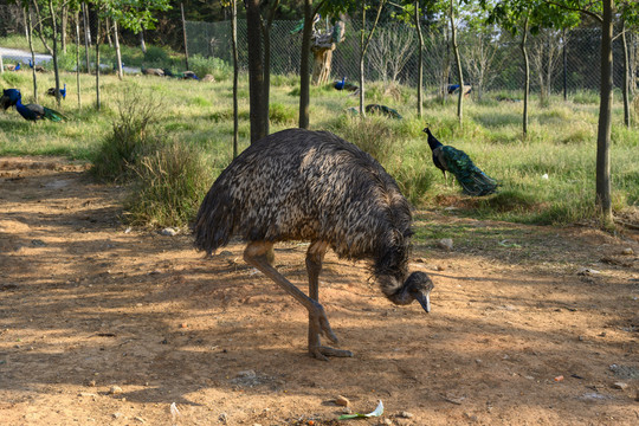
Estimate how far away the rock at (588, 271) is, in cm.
620.3
